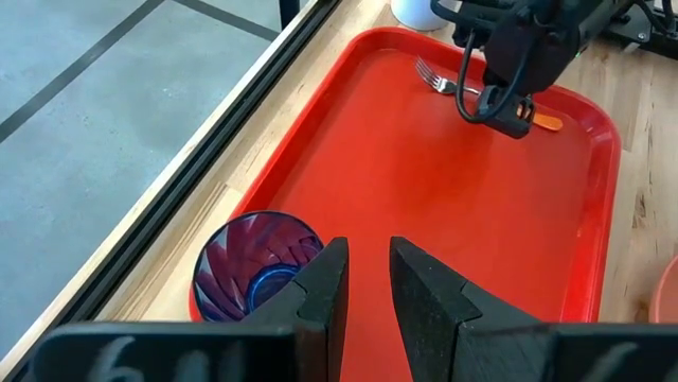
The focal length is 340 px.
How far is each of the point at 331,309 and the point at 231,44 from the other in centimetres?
184.7

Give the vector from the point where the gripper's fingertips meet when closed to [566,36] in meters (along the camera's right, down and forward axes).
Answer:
(0.139, -0.124, 0.116)

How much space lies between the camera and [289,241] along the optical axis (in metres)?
0.253

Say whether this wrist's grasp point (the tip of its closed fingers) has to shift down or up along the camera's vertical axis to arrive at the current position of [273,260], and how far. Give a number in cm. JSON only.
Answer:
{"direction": "down", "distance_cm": 3.2}

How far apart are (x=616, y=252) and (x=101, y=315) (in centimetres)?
52.7

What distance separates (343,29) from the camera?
503 mm

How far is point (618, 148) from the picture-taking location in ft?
1.311

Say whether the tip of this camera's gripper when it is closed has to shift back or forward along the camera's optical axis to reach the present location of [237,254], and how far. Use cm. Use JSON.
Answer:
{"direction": "forward", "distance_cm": 13.6}

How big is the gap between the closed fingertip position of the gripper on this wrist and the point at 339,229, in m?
0.254

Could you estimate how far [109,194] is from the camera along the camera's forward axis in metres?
1.277

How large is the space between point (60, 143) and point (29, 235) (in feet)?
1.269

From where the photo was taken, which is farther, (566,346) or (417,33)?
(417,33)

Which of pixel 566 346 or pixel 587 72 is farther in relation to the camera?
pixel 587 72

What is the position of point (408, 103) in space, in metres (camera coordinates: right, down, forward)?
(0.086, -0.117, 0.443)

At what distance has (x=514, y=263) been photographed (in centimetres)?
35.6

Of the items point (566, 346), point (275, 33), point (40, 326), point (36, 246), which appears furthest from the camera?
point (275, 33)

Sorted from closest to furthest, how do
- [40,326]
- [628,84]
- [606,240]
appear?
1. [40,326]
2. [606,240]
3. [628,84]

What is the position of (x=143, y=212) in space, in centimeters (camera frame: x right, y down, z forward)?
(-20.2, 1.9, 34.8)

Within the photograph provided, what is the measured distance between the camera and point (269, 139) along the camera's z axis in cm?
41.2

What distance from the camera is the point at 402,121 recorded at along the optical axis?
1.412ft

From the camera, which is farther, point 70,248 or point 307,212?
point 70,248

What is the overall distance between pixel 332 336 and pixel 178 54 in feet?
6.118

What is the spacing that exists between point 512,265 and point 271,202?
26.2cm

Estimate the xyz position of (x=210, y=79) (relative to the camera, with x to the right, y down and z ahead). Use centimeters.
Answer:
(-59.8, -52.4, 155.3)

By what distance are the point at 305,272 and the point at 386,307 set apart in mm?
272

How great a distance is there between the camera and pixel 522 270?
35.3 cm

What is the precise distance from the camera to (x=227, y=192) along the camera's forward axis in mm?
378
